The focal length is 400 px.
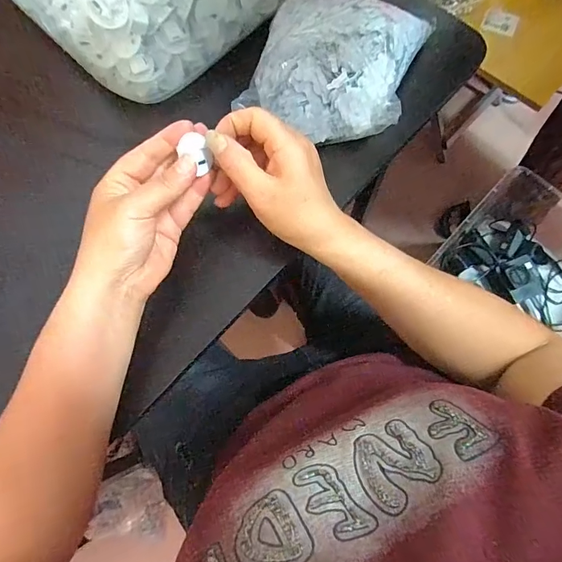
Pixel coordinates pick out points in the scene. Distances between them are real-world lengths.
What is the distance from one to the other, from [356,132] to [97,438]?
342mm

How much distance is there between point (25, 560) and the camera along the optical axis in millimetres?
255

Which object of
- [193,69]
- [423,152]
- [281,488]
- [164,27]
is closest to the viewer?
[281,488]

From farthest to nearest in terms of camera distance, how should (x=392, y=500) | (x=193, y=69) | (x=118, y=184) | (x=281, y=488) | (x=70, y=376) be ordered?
(x=193, y=69)
(x=118, y=184)
(x=70, y=376)
(x=281, y=488)
(x=392, y=500)

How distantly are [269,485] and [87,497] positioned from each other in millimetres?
137

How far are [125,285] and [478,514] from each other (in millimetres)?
260

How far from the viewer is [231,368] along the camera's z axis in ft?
1.74

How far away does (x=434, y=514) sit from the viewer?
7.81 inches

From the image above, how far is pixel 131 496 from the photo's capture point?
0.89 m

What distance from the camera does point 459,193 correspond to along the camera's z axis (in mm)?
1140

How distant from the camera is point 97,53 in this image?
364mm

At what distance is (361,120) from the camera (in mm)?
383

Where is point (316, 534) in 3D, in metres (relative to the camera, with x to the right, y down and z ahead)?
(0.018, 0.132, 0.212)

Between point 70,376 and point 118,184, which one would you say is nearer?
point 70,376

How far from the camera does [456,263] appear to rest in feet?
2.63

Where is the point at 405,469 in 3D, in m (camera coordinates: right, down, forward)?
(0.070, 0.105, 0.227)

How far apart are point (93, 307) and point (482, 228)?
0.78m

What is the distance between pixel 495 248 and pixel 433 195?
1.348 feet

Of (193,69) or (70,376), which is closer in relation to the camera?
(70,376)

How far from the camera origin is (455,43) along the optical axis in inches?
16.85

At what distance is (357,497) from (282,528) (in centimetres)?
4.4

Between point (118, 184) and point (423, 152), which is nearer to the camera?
point (118, 184)

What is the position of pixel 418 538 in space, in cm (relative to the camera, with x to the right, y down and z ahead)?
(6.5, 12.2, 19.2)
